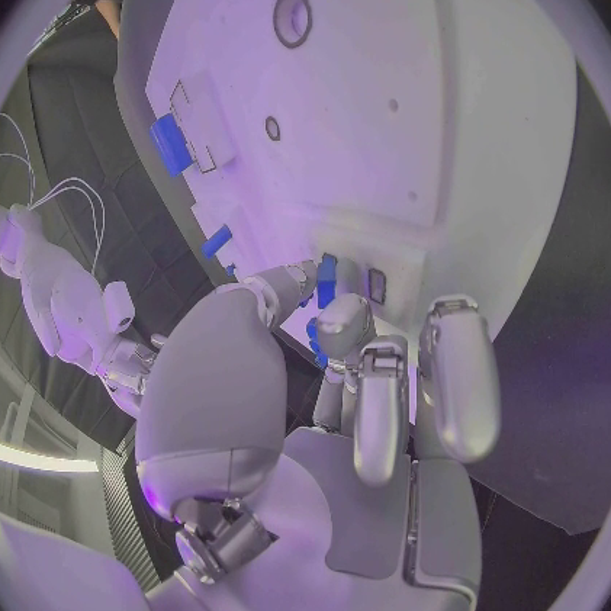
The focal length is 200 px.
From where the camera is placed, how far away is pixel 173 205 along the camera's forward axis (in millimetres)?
428

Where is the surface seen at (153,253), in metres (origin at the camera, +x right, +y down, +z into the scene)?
(-0.777, -0.222, 0.826)

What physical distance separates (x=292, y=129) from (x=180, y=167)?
0.18 m

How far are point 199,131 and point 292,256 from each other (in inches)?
4.78

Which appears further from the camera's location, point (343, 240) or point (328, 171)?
point (343, 240)

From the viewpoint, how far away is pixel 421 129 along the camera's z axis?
0.183ft

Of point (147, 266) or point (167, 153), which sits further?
point (147, 266)

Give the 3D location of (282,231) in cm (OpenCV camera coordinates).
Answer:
(-2.0, -5.2, 16.8)

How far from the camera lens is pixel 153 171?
402 mm

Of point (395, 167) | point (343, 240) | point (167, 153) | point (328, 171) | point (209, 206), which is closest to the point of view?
point (395, 167)

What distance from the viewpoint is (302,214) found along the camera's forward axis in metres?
0.14

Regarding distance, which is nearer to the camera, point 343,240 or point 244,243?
point 343,240

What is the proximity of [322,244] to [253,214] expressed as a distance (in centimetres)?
8.9

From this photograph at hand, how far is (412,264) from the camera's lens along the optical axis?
9.3cm

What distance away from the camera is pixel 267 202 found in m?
0.16

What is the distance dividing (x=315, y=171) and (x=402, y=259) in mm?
61

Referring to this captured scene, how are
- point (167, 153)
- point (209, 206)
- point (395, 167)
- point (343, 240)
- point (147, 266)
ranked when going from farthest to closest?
point (147, 266), point (209, 206), point (167, 153), point (343, 240), point (395, 167)

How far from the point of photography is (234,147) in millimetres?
143

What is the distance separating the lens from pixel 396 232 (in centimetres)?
9.6

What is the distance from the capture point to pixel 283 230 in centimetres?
16.6

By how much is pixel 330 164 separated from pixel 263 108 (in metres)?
0.05

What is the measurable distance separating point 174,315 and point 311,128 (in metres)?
1.20

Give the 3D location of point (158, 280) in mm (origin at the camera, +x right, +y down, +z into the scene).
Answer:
(-779, -113, 883)
